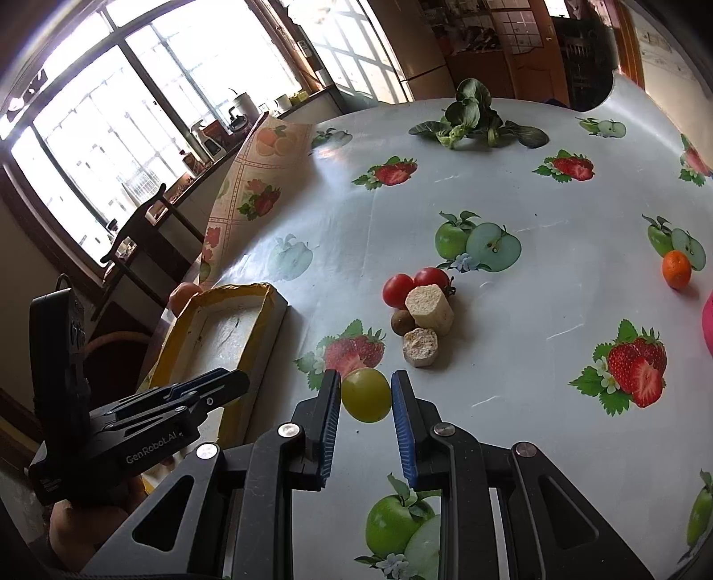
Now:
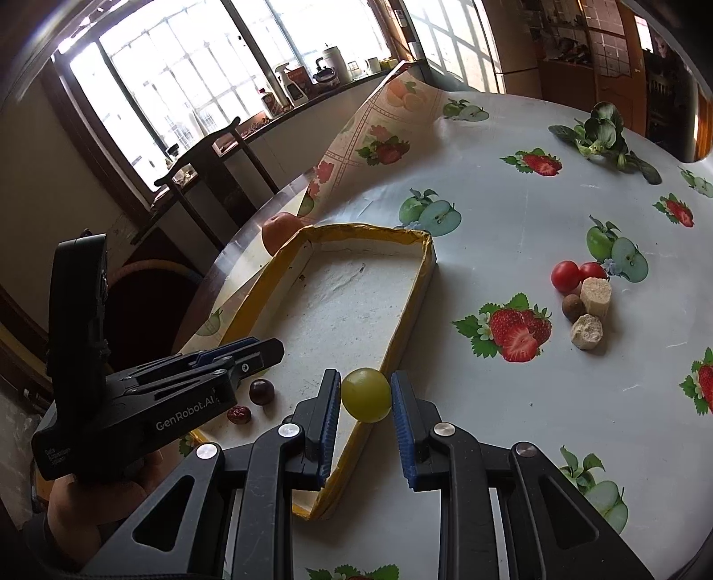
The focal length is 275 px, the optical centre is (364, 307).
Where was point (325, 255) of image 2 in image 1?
[215, 315]
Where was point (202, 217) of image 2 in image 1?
[148, 285]
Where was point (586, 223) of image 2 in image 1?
[435, 222]
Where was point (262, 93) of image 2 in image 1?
[182, 154]
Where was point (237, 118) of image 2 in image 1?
[163, 185]
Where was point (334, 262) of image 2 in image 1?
[221, 320]
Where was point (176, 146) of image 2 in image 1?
[115, 221]
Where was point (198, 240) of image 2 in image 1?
[150, 307]
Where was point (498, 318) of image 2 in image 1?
[332, 350]
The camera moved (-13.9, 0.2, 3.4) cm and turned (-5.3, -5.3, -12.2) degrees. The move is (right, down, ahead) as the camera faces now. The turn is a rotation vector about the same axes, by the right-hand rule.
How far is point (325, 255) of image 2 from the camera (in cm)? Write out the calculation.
Match in image 1: (215, 315)
Lens distortion: too large to triangulate
Depth ≈ 37.1 cm
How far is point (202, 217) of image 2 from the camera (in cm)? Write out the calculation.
Match in image 1: (148, 285)
Lens distortion: too large to triangulate
Depth ≈ 102.3 cm
